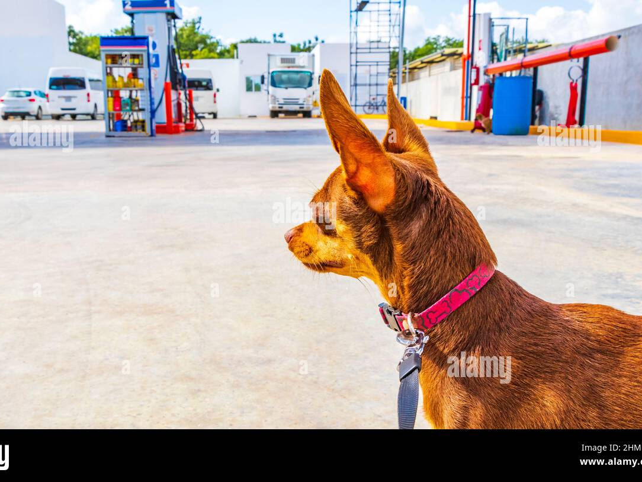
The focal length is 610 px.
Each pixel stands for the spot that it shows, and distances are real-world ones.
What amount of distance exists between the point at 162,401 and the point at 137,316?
1000 mm

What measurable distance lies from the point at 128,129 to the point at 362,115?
60.7ft

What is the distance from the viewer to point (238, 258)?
425cm

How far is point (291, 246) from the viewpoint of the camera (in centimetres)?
190

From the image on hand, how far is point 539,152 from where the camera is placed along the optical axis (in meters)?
12.0

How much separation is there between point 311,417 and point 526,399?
0.84 meters

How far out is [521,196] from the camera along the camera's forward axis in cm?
657

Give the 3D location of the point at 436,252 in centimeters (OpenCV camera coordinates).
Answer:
(29, 3, 156)

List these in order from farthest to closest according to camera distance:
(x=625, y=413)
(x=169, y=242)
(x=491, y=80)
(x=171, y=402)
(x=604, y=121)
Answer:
(x=491, y=80) > (x=604, y=121) > (x=169, y=242) > (x=171, y=402) > (x=625, y=413)

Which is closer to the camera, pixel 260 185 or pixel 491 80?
pixel 260 185

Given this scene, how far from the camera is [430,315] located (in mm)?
1546

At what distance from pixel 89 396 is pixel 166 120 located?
17.0 m

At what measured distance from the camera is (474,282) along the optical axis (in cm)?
155

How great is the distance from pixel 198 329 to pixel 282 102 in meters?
28.7

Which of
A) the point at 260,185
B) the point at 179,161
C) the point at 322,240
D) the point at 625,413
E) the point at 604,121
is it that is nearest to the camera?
the point at 625,413

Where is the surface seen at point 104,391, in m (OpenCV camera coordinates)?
(-0.83, 0.57, 2.31)

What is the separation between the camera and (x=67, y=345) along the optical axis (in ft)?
8.99

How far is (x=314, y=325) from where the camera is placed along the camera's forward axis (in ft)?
9.88

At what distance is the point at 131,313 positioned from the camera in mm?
3175

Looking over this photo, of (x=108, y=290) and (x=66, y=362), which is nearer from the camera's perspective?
(x=66, y=362)

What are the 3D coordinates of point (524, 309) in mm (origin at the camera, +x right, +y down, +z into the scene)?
(531, 178, 1609)

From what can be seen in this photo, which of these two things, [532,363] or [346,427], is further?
[346,427]
